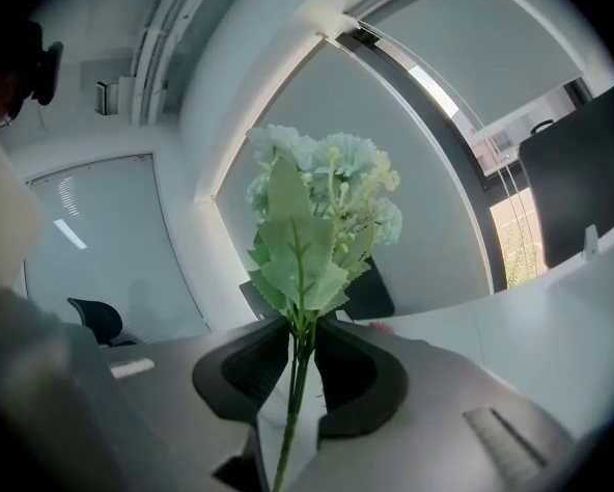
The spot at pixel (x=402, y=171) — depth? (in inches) 14.9 in.
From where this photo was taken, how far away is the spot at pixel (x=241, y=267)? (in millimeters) 1147 mm.
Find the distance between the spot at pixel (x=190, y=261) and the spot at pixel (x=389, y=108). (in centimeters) 129.6 cm.
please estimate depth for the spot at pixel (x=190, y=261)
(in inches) 36.4 in.
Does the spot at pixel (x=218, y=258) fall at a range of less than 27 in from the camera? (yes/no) No.
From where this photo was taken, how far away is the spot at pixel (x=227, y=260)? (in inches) 43.2 in.
